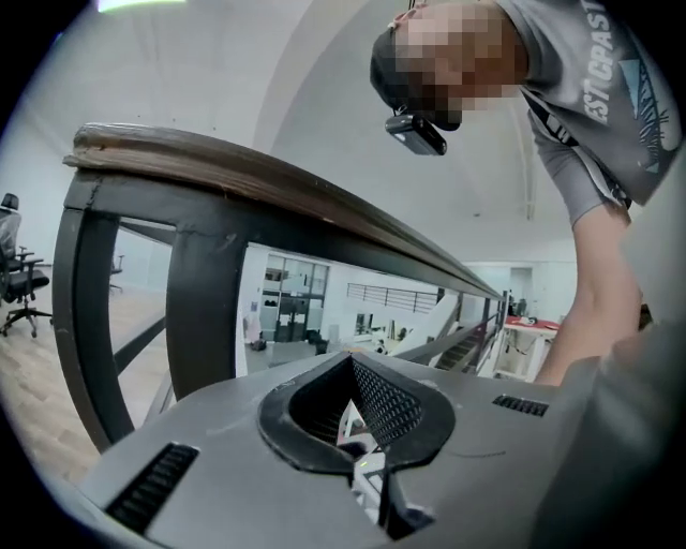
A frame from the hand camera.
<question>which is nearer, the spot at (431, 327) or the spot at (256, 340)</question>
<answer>the spot at (431, 327)</answer>
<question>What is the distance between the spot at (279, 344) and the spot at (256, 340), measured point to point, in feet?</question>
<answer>~4.4 feet</answer>
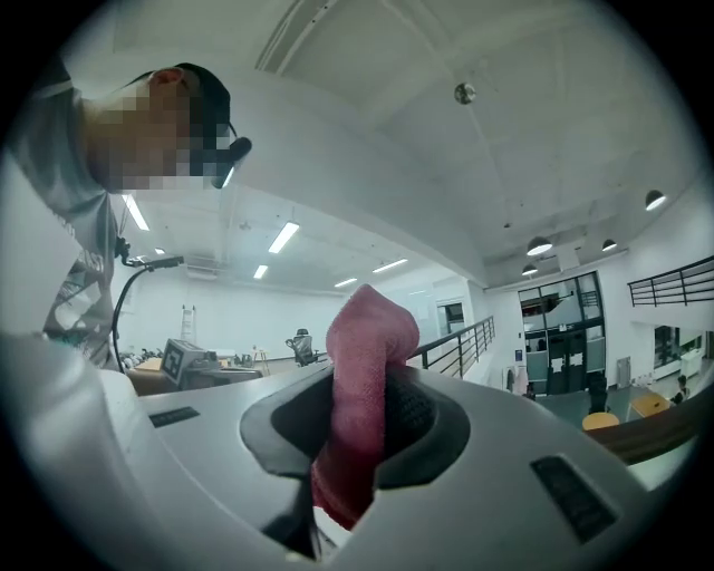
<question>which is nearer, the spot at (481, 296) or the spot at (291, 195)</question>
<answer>the spot at (291, 195)</answer>
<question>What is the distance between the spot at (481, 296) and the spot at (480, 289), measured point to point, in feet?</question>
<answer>~0.9 feet</answer>
